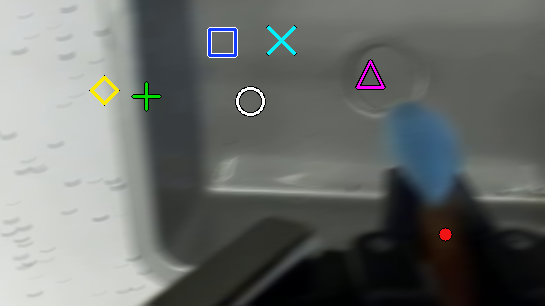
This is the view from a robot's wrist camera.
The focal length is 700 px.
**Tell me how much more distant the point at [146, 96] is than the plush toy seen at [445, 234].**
19.6 centimeters

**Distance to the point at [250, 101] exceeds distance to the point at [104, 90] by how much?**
5.5 centimeters

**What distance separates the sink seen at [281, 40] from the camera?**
36.6 centimeters

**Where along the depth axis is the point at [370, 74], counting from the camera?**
36.6 centimeters

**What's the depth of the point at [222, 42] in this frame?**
37.2 centimeters

